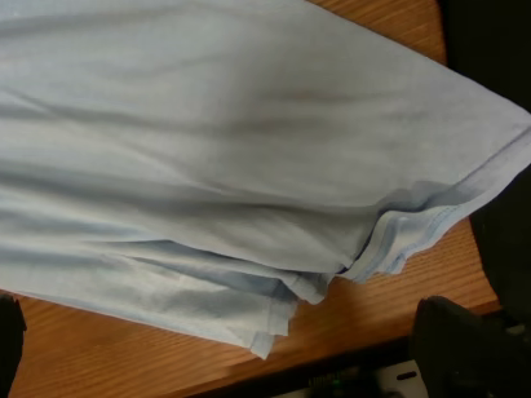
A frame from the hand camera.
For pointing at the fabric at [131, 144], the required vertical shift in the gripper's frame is down.
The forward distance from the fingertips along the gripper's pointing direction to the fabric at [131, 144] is 8.4 inches.
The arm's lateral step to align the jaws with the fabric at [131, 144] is 2.5 inches left.
